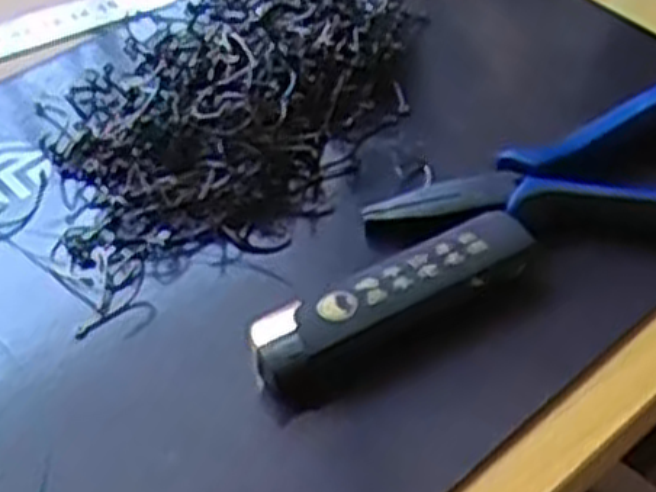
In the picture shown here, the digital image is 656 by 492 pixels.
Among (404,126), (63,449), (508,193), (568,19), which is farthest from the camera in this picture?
(568,19)

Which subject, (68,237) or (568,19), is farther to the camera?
(568,19)

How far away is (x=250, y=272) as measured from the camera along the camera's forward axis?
298 millimetres

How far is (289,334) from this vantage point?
27.0 cm

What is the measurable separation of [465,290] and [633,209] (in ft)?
0.181

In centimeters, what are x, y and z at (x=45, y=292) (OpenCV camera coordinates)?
(-7.3, 1.2, 29.8)

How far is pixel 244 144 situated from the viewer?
31.1 cm

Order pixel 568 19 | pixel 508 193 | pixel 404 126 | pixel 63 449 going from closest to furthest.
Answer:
1. pixel 63 449
2. pixel 508 193
3. pixel 404 126
4. pixel 568 19

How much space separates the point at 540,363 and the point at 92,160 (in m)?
0.139

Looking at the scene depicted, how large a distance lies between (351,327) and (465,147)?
8.1cm

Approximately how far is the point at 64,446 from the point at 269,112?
0.104m

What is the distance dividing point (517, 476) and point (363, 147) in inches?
4.57

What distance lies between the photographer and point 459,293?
280mm

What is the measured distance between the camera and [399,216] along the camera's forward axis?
0.992 ft

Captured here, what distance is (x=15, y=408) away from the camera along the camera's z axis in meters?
0.275

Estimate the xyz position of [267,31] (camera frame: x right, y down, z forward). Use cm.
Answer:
(-1.8, -6.5, 32.9)

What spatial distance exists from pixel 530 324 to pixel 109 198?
122 millimetres

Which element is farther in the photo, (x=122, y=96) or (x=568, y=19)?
(x=568, y=19)

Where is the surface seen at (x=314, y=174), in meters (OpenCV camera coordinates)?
(-0.004, -0.021, 0.320)

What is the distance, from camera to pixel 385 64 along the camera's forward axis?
0.347 m

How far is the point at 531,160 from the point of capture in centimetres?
30.6

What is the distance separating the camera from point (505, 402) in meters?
0.271
